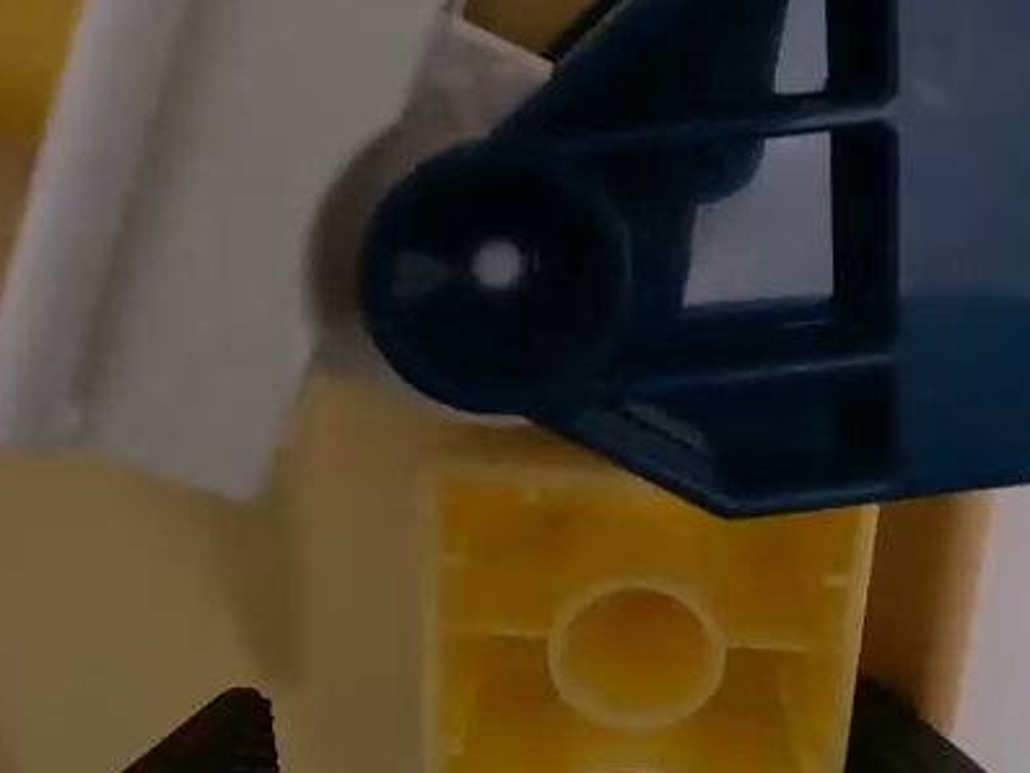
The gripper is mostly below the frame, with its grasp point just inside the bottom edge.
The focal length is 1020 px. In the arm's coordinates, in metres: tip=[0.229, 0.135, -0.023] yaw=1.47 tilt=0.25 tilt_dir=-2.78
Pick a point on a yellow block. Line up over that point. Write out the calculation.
Yellow block: at (639, 737)
Going straight down, the gripper lands at: (548, 740)
Gap right in the picture: about 0.008 m
Gap up in the picture: about 0.009 m
Picture right, in the arm's axes = (cos(yaw), sin(yaw)) = (cos(1.47), sin(1.47)) = (0.101, 0.995)
Picture up, in the arm's axes = (-sin(yaw), cos(yaw)) = (-0.995, 0.101)
Move = gap right * picture right + gap up * picture up = 0.008 * (0.101, 0.995) + 0.009 * (-0.995, 0.101) = (-0.008, 0.009) m
Goal = tip + move = (0.229, 0.135) + (-0.008, 0.009) = (0.221, 0.144) m
Distance to move = sqrt((-0.008)^2 + 0.009^2) = 0.012 m
Lined up before moving (within 0.02 m)? 0.012 < 0.02, so yes
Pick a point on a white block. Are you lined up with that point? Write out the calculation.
White block: at (250, 81)
Going straight down, the gripper lands at: (548, 740)
Gap right in the picture: about -0.011 m
Gap up in the picture: about 0.058 m
Picture right, in the arm's axes = (cos(yaw), sin(yaw)) = (cos(1.47), sin(1.47)) = (0.101, 0.995)
Picture up, in the arm's axes = (-sin(yaw), cos(yaw)) = (-0.995, 0.101)
Move = gap right * picture right + gap up * picture up = -0.011 * (0.101, 0.995) + 0.058 * (-0.995, 0.101) = (-0.059, -0.005) m
Goal = tip + move = (0.229, 0.135) + (-0.059, -0.005) = (0.170, 0.130) m
Distance to move = sqrt((-0.059)^2 + (-0.005)^2) = 0.059 m
Lined up (within 0.02 m)? 0.059 >= 0.02, so no
